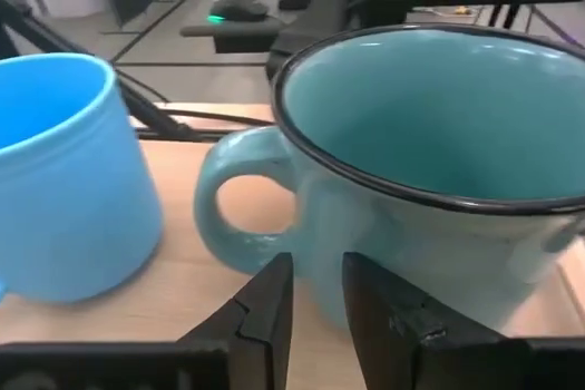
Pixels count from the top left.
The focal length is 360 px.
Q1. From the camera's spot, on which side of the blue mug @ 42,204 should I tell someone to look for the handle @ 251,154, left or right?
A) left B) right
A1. B

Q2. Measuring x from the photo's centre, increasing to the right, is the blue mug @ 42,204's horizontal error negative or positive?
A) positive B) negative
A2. B

